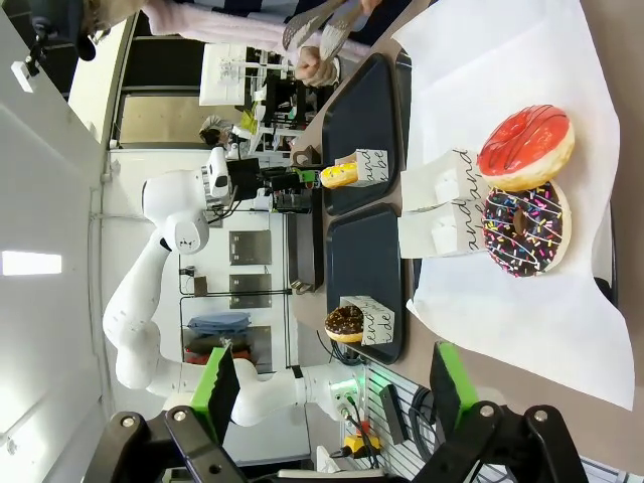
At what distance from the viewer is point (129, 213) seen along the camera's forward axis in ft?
10.70

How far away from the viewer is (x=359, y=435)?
984 millimetres

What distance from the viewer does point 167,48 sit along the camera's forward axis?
3396 mm

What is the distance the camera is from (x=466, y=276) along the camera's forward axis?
0.39 metres

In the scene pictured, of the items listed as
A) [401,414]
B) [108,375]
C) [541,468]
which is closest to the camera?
[541,468]

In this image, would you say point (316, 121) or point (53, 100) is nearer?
point (316, 121)

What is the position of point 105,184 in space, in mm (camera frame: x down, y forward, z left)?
(-646, 3189, 2196)

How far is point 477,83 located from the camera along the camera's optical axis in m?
0.36

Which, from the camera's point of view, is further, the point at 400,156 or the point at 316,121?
the point at 316,121

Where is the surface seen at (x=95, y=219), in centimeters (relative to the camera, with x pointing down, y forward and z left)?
(-28.2, 308.4, 223.0)

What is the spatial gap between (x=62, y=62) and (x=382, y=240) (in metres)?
4.16

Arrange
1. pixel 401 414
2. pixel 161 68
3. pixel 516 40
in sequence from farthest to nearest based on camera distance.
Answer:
pixel 161 68
pixel 401 414
pixel 516 40

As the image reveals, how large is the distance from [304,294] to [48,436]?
248.0 centimetres

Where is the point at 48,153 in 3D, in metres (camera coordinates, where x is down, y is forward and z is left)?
(-0.729, 2.161, 2.096)

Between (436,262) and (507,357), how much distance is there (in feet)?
0.49

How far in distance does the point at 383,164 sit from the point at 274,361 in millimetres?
3332

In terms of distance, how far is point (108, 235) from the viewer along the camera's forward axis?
125.99 inches

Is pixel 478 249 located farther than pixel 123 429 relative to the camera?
Yes

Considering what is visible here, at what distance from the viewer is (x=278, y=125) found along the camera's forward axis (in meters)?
2.73

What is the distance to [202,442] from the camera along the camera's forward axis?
0.286 ft

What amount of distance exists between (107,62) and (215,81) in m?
1.43

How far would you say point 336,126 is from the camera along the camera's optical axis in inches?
30.04

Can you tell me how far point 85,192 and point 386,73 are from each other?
3.25 meters
